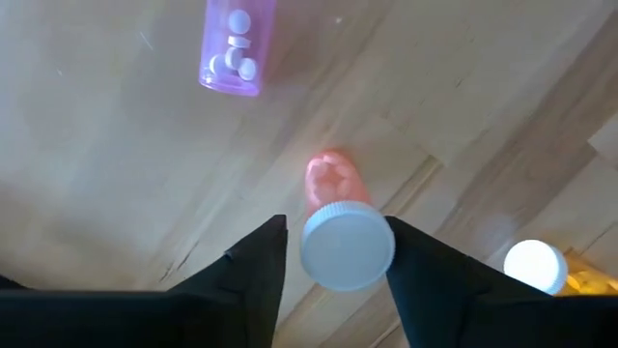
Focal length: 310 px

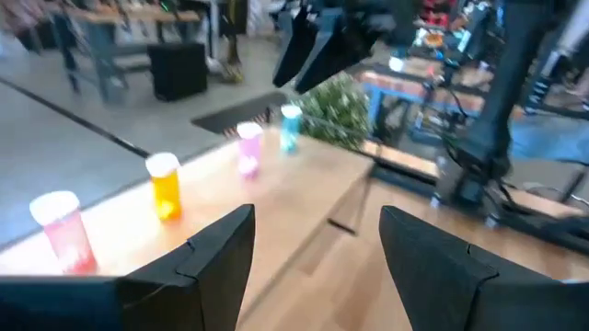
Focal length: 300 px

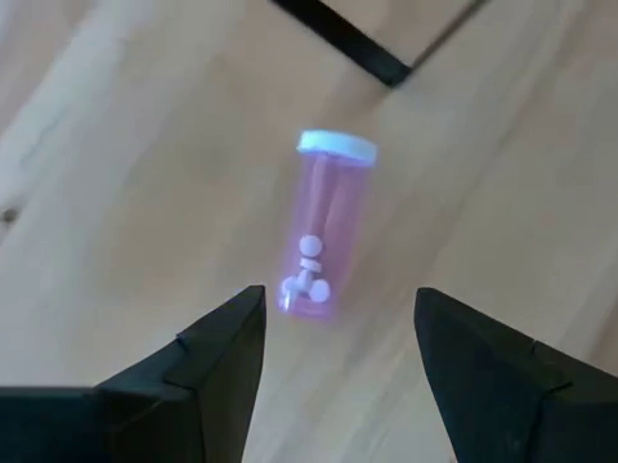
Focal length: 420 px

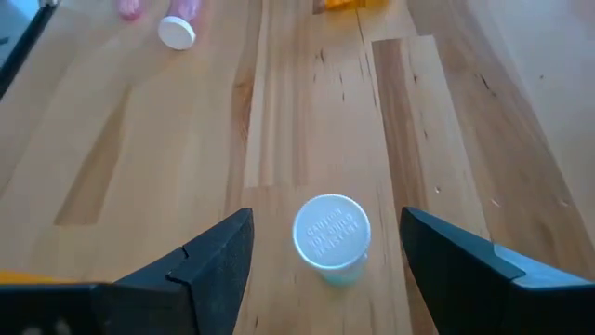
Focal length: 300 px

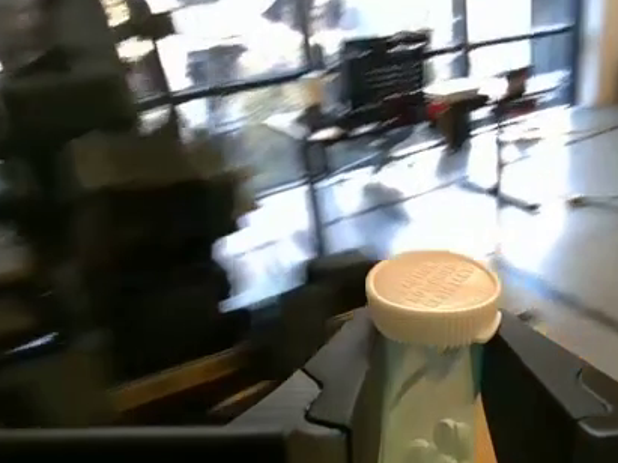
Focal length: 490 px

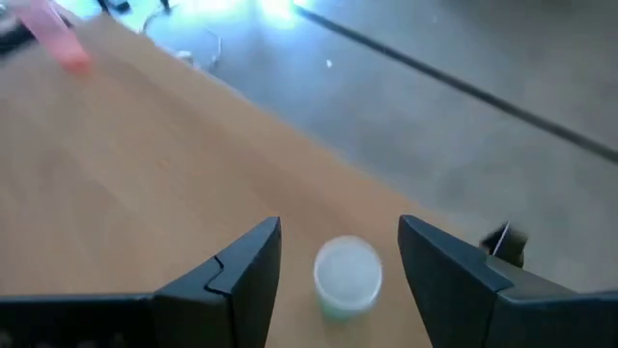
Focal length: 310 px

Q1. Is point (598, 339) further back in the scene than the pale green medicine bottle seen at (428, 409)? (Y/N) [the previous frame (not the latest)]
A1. Y.

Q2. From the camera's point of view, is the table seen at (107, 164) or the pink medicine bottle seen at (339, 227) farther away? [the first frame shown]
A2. The table is the more distant one.

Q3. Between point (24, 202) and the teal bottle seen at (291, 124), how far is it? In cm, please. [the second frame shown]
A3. Estimated: 199.5 centimeters.

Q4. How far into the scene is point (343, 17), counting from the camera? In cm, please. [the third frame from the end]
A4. Approximately 24.0 centimeters.

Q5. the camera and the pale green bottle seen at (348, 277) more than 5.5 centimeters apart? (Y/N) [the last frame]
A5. Y.

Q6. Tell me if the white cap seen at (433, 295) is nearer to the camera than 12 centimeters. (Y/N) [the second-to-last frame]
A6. Y.

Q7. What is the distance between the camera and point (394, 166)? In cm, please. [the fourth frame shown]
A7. Maybe 17.3 centimeters.

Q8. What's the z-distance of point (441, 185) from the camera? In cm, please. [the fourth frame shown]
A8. I'd estimate 16.4 centimeters.

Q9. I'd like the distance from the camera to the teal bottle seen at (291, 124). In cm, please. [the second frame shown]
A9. Roughly 42.7 centimeters.

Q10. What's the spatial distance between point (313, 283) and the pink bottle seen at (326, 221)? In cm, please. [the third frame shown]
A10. It comes to 2.7 centimeters.

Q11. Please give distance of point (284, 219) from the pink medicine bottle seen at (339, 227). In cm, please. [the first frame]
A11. About 2.5 centimeters apart.

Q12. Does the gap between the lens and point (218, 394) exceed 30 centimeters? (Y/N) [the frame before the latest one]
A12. N.

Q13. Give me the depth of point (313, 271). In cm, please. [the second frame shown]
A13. Roughly 44.1 centimeters.

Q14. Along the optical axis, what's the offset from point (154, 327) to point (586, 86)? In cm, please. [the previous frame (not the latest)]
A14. Approximately 429.3 centimeters.

